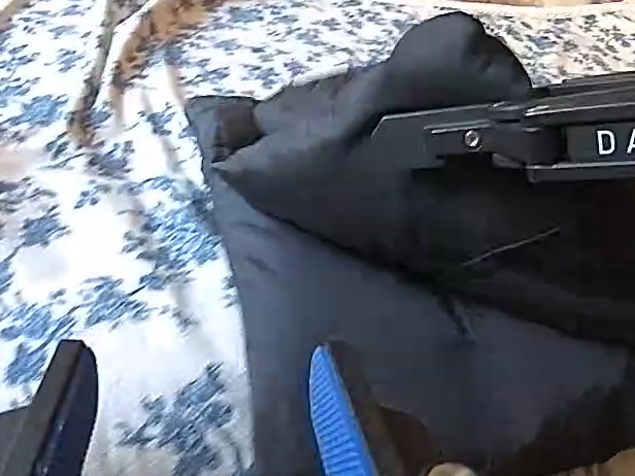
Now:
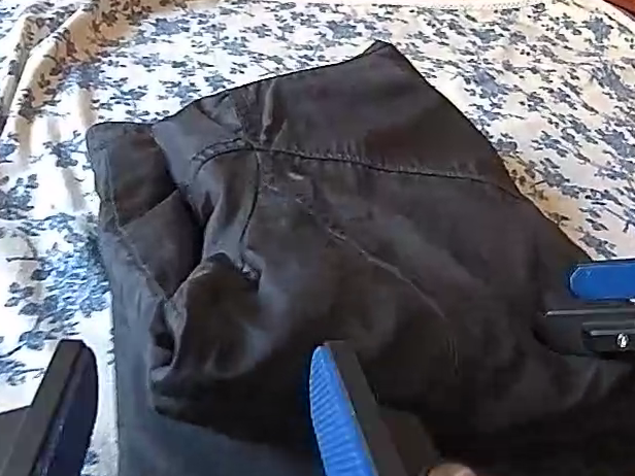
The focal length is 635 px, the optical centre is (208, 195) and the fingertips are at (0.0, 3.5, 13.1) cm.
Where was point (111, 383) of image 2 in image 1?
[235, 321]
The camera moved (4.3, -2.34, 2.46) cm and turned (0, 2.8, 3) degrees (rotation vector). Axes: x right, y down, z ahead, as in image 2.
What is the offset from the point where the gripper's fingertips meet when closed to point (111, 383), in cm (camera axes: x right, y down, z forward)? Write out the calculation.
Match in image 1: (235, 321)
Lens distortion: small
With the camera's turn undone = (235, 321) rotated by (0, -2.8, -3) degrees = (211, 320)
Parallax in x = 211 - 111 = 100 px
Pixels from centre = 211 - 208 = 3 px
Depth = (focal length * move right - pixels from centre * move ahead) / parallax = (635 * 4.3 - 3 * 2.46) / 100 = (2730.5 - 7.38) / 100 = 2723.12 / 100 = 27.2 cm
Right of the camera ~ -4.3 cm
Down from the camera ~ 8.4 cm
Offset = (right, down, depth) - fingertips = (-4.3, 8.4, 27.2) - (0.0, 3.5, 13.1) = (-4.3, 4.9, 14.1) cm
Would the fingertips close on that exact spot? no
